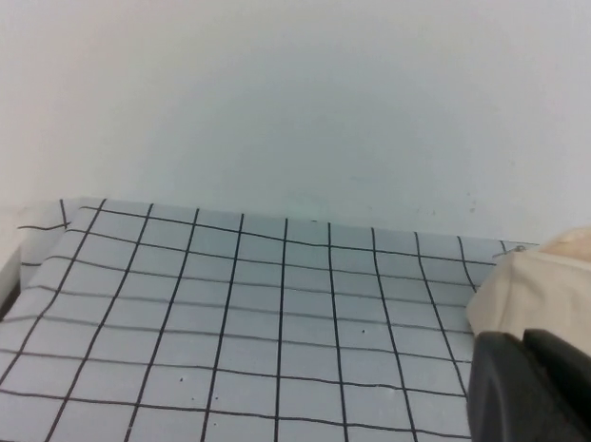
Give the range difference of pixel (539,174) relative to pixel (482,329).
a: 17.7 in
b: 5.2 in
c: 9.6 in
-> b
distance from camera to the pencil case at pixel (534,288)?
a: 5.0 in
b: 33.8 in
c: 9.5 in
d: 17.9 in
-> d
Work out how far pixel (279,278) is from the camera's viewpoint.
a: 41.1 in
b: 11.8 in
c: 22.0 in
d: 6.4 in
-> c
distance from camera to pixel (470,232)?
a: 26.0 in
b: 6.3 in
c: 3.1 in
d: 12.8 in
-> a
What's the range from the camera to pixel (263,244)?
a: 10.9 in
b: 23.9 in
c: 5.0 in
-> b
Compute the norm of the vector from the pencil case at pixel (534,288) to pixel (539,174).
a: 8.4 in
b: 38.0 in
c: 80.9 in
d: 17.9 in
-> a
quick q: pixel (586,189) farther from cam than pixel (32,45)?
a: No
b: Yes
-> b
